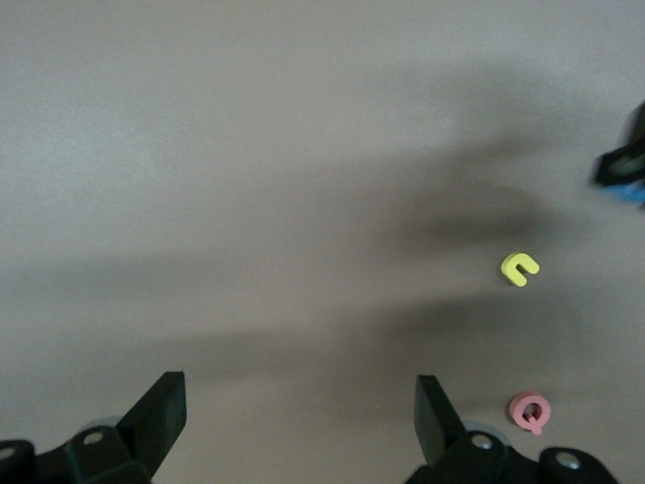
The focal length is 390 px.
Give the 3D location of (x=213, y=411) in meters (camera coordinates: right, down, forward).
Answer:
(-0.096, 0.142, 0.333)

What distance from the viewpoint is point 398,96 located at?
11.72 inches

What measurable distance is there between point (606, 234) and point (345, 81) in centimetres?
24.7

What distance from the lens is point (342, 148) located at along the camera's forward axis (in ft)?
0.993

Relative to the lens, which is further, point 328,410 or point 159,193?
point 328,410

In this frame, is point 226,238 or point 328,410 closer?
point 226,238

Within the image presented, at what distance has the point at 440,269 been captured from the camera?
32.0 cm

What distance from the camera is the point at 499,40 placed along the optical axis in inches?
11.56

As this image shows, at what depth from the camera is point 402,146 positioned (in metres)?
0.304

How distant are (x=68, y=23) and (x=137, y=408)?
29.8cm

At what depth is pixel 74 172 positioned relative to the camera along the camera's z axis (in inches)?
11.78

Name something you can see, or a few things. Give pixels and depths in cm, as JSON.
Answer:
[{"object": "red letter", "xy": [531, 411], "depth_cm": 34.0}, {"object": "yellow letter", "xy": [514, 267], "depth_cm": 31.4}]

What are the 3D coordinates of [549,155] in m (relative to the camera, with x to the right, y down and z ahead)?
(0.178, -0.072, 0.308)

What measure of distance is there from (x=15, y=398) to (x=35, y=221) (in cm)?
15.3

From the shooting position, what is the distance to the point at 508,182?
310 mm

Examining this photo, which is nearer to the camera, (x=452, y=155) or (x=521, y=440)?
(x=452, y=155)

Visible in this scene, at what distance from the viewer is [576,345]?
0.334 metres

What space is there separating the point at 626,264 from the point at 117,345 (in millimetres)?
430
